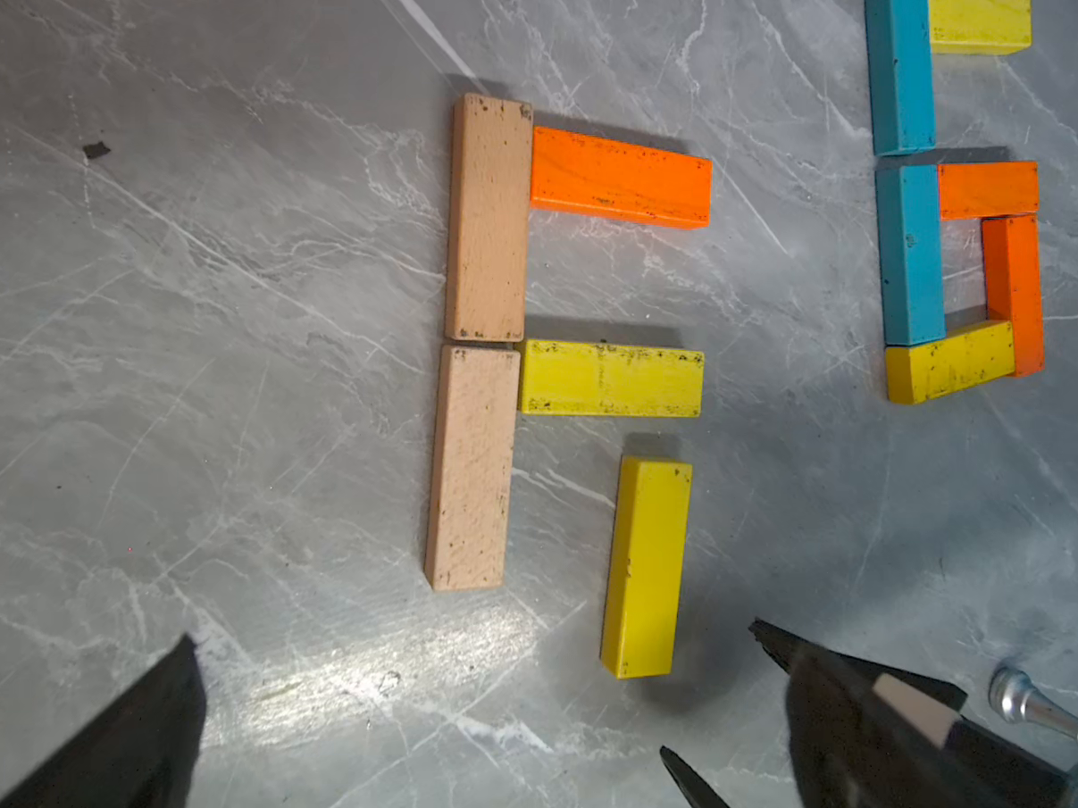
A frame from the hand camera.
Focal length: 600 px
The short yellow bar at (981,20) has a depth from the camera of 333mm.
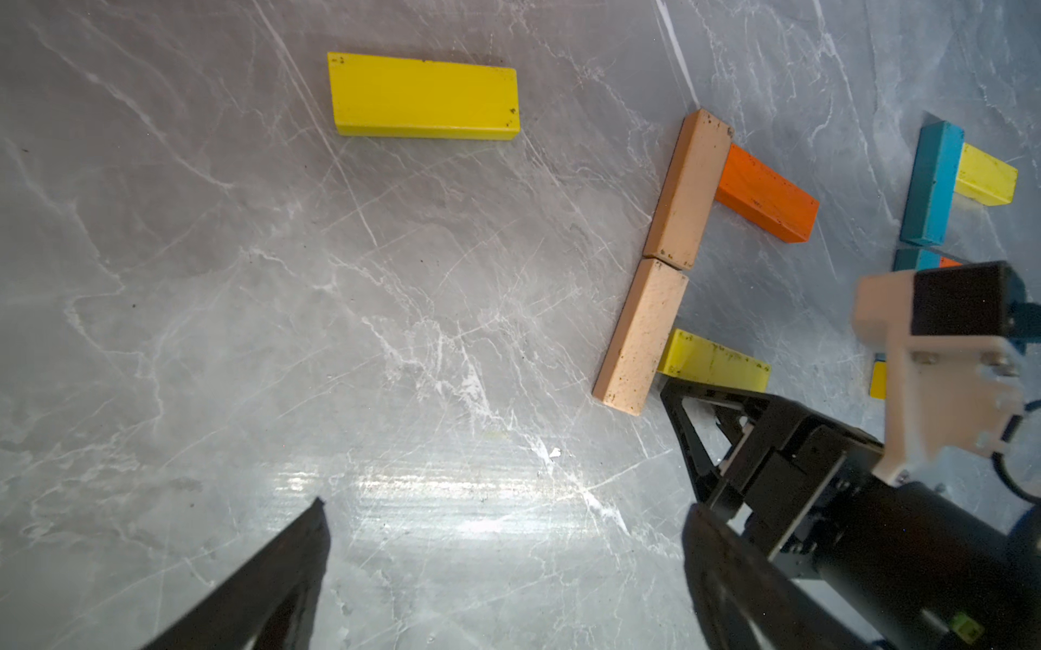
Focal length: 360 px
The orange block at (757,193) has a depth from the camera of 240mm.
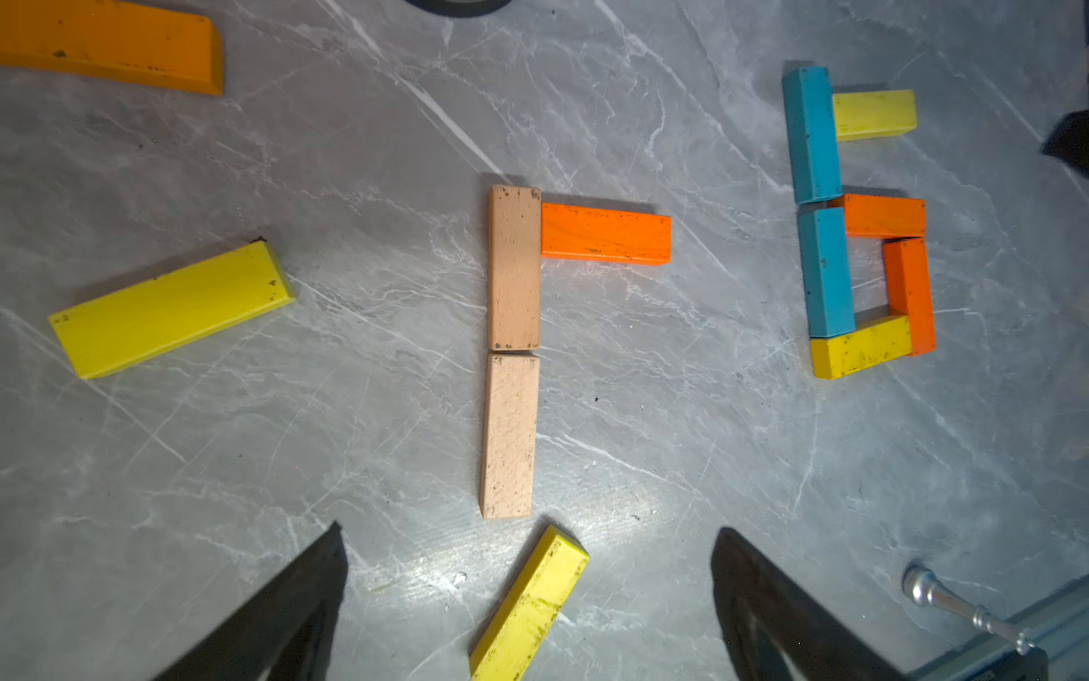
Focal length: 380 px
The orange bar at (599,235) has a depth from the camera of 234mm.
